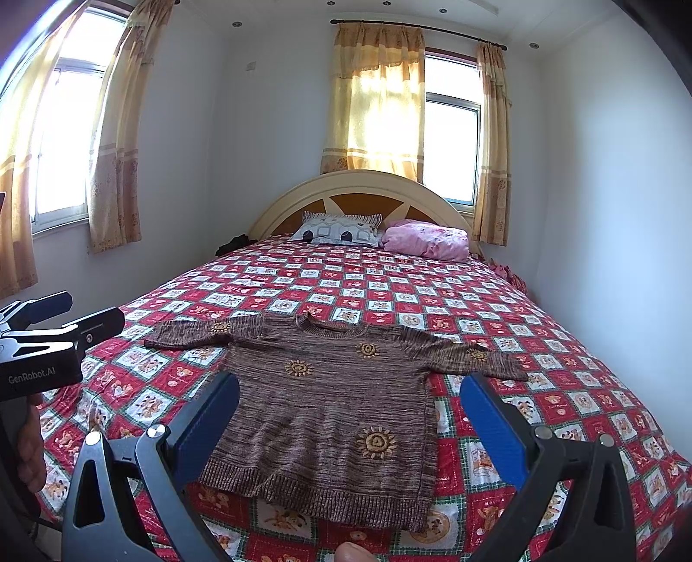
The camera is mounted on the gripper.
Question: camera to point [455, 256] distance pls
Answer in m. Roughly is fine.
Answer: Approx. 1.54 metres.

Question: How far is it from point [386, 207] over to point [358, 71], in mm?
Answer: Approx. 1197 millimetres.

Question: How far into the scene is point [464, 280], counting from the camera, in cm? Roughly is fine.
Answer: Approx. 119 centimetres.

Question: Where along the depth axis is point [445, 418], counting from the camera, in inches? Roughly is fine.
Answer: Approx. 15 inches.

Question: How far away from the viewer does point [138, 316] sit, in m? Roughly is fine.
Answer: Approx. 0.61 metres.

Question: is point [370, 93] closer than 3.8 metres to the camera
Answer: Yes.

